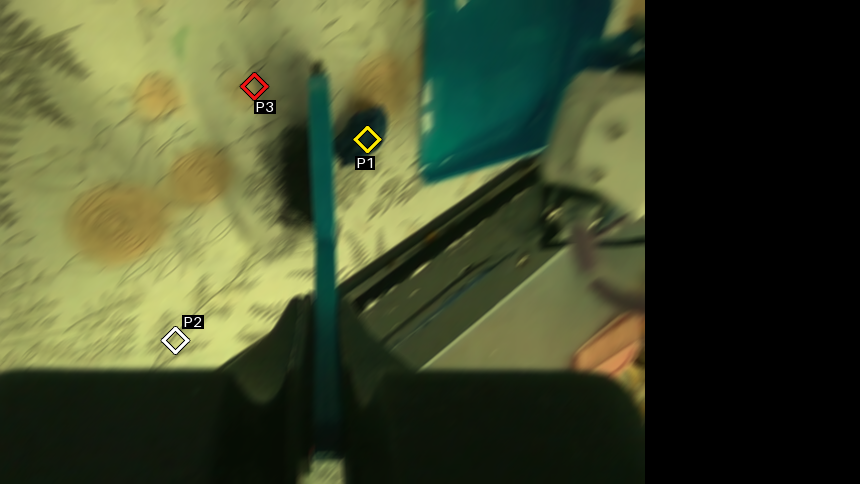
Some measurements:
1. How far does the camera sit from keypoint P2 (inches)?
9.3
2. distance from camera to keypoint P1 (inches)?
8.9
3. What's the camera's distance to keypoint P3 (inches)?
7.7
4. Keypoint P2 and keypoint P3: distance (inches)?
5.5
